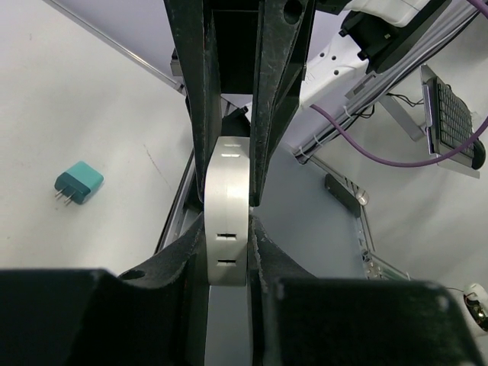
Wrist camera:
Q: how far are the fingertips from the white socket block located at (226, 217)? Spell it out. forty millimetres
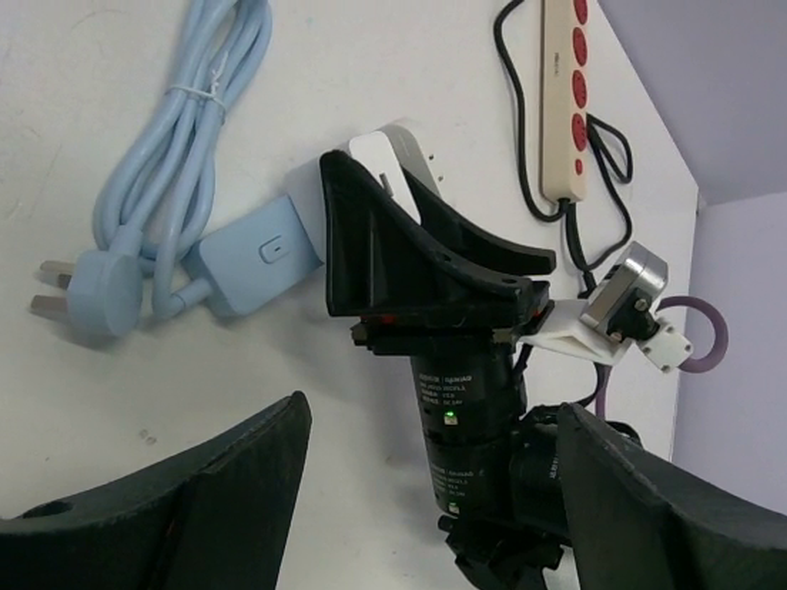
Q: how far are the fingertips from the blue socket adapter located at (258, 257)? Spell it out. one hundred eighty-three millimetres
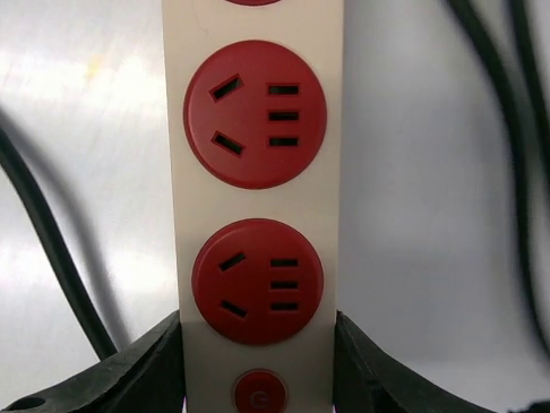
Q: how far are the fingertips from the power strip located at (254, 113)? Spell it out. seventy millimetres
